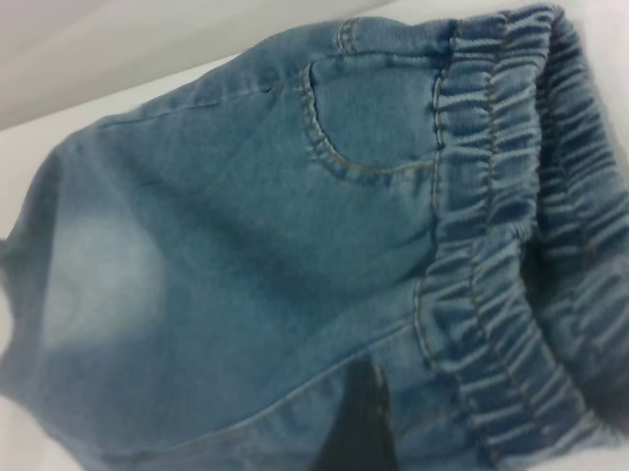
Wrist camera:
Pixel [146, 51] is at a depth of 57.0 cm.
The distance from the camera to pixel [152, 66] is 59.0 cm.
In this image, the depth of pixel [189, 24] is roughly 50.8 cm.
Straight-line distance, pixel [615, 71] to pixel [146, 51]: 43.1 cm.
